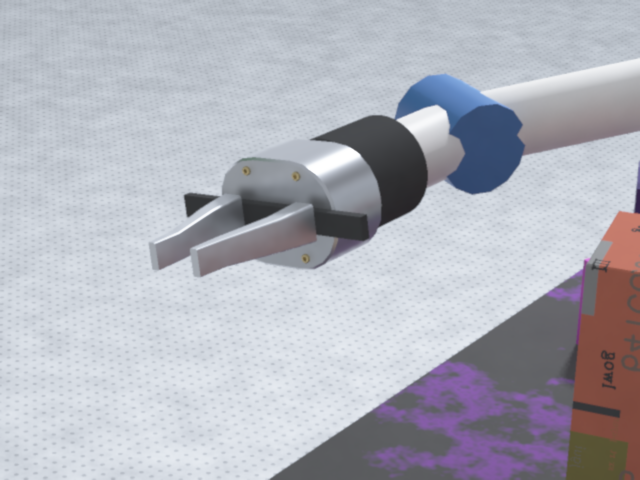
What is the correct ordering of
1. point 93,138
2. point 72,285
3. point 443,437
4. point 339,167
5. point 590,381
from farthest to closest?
1. point 93,138
2. point 72,285
3. point 443,437
4. point 339,167
5. point 590,381

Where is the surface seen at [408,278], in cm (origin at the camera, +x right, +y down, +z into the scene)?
(15.2, 6.6, 295.1)

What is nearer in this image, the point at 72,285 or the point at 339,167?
the point at 339,167

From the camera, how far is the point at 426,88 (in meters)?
1.017

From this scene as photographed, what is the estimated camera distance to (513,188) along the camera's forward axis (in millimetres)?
3353

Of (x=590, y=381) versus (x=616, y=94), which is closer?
(x=590, y=381)

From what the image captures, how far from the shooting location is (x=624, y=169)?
136.45 inches

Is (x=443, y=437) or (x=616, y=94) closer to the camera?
(x=616, y=94)

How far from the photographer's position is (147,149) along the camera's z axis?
350.1 centimetres

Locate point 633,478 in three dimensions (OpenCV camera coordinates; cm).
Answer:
(15.3, 11.7, 84.1)

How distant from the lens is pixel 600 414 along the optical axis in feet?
2.738

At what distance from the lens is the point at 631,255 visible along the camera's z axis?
81.9 cm

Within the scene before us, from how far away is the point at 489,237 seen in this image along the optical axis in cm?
312.5

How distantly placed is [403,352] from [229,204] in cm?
181.8

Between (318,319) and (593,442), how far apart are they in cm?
195.7

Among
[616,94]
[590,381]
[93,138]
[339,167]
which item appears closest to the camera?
[590,381]

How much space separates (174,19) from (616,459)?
3638mm

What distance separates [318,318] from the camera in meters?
2.797

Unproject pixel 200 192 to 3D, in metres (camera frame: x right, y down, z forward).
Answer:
(-0.229, -0.091, 3.292)

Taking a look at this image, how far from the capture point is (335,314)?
281.3cm

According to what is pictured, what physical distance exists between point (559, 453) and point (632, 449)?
0.717ft

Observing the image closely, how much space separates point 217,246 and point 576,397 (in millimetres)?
190

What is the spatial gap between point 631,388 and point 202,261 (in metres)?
0.215
